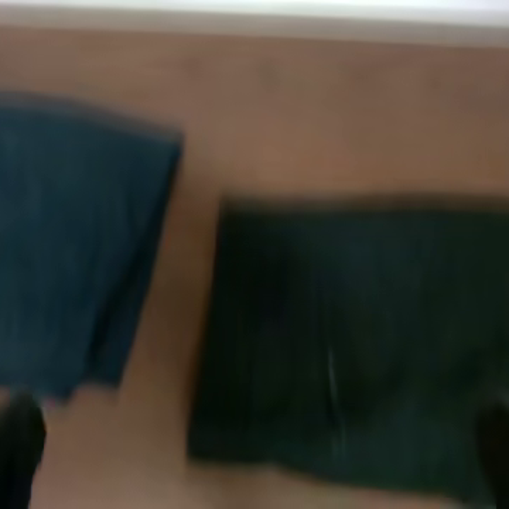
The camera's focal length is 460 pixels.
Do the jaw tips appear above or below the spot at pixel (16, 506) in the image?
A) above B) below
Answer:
A
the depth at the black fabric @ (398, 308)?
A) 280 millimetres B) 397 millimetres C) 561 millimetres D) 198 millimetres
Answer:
B
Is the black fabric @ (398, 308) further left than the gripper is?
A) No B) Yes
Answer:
A
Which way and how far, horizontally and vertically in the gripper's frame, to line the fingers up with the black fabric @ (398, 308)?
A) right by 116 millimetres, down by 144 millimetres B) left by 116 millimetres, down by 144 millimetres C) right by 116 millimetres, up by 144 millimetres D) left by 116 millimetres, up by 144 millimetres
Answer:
A
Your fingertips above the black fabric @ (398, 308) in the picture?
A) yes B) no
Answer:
B
